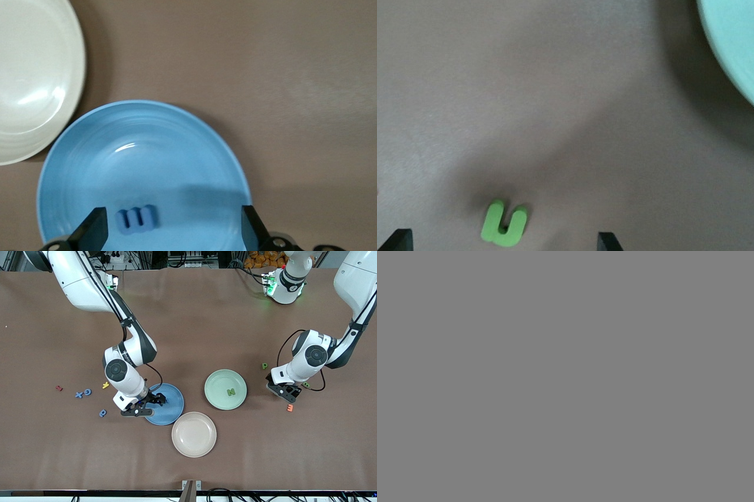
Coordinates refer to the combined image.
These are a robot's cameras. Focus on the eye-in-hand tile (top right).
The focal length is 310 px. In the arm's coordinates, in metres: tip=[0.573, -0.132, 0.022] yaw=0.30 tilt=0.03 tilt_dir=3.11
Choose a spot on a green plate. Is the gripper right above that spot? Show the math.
Green plate: at (741, 28)
Spot straight below the gripper: (508, 231)
Error right in the picture ≈ 0.130 m
Error up in the picture ≈ 0.115 m
Picture right, in the arm's axes = (cos(yaw), sin(yaw)) = (cos(0.30), sin(0.30)) = (0.955, 0.296)
Picture up, in the arm's axes = (-sin(yaw), cos(yaw)) = (-0.296, 0.955)
Move = error right · picture right + error up · picture up = 0.130 · (0.955, 0.296) + 0.115 · (-0.296, 0.955) = (0.090, 0.148) m
Target = tip + move = (0.573, -0.132) + (0.090, 0.148) = (0.663, 0.016) m
Length of the move = √(0.090² + 0.148²) = 0.173 m
Lined up (within 0.02 m)? 0.173 ≥ 0.02, so no
